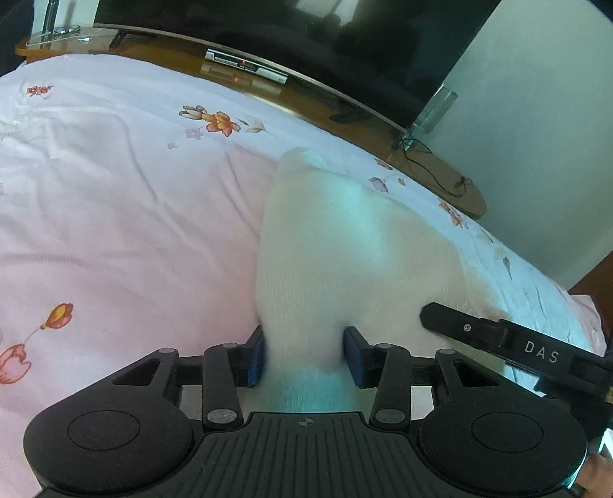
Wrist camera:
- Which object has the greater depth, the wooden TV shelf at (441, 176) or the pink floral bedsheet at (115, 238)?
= wooden TV shelf
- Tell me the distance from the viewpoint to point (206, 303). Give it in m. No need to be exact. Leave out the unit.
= 0.15
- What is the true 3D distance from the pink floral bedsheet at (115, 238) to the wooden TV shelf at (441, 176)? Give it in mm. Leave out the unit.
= 964
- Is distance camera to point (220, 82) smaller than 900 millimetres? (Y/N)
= Y
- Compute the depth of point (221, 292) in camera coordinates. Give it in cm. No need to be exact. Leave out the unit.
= 16
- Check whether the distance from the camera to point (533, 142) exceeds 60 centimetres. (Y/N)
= Y
